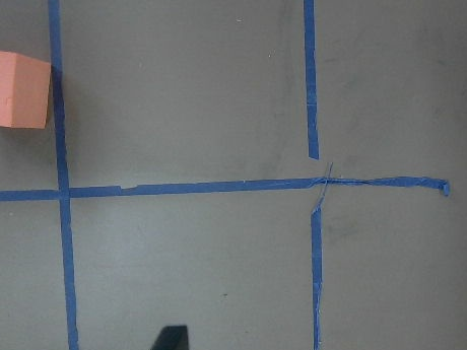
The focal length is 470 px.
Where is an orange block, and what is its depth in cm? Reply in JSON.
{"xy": [6, 81], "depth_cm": 39.1}
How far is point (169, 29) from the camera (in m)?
0.452
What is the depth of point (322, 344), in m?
0.484
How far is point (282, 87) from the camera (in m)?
0.461
